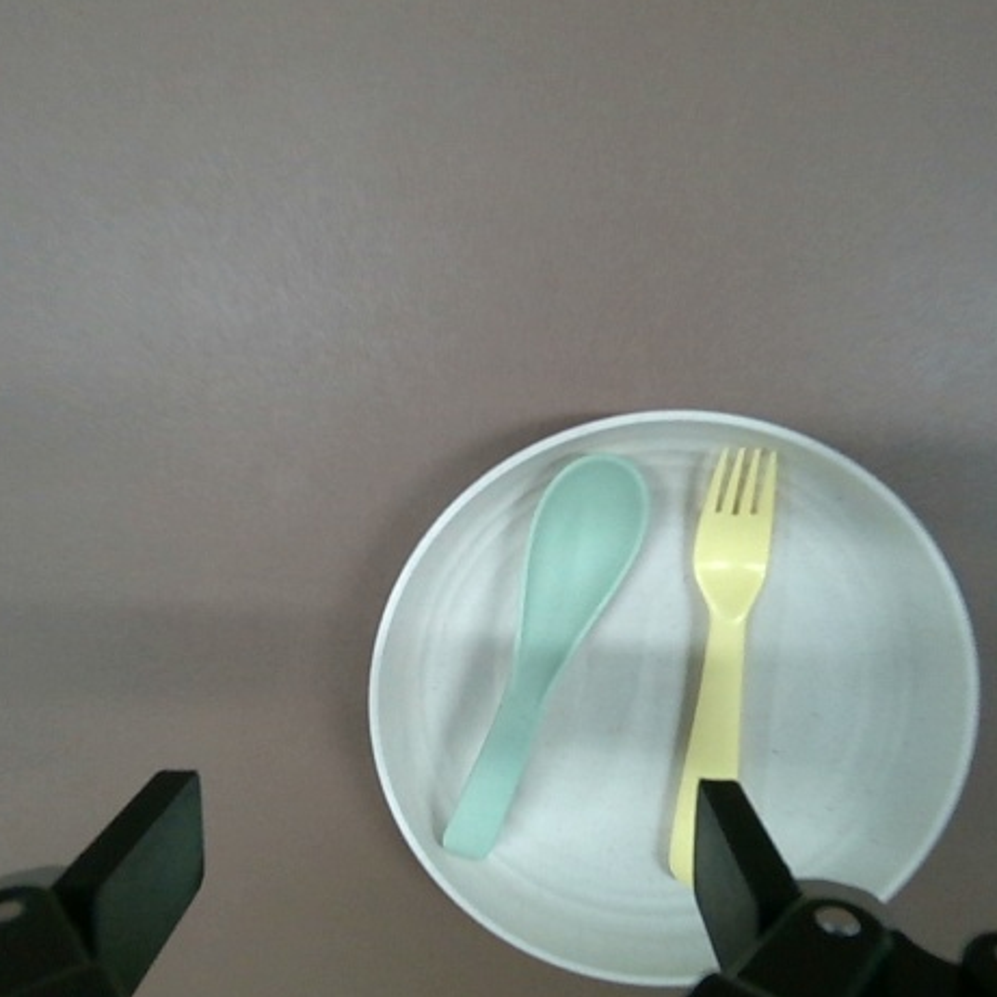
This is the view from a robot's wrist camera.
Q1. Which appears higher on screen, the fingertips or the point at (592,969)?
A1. the fingertips

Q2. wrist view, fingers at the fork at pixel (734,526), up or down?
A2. up

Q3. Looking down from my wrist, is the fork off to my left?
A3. no

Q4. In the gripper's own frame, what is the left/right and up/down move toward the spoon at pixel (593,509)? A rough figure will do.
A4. 41 mm to the right, 51 mm up

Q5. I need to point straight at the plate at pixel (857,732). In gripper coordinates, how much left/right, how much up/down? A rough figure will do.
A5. 138 mm to the right, 30 mm down

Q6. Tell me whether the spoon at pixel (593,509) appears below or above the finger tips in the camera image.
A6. above

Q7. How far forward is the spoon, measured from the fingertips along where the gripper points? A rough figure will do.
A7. 128 mm

